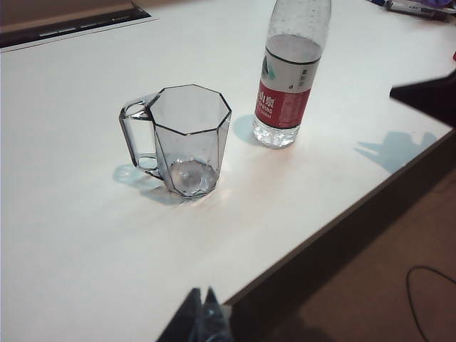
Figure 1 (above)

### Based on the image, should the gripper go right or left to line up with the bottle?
Right

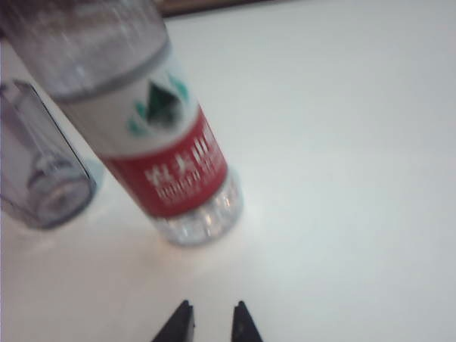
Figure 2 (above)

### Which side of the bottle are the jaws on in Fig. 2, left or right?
Right

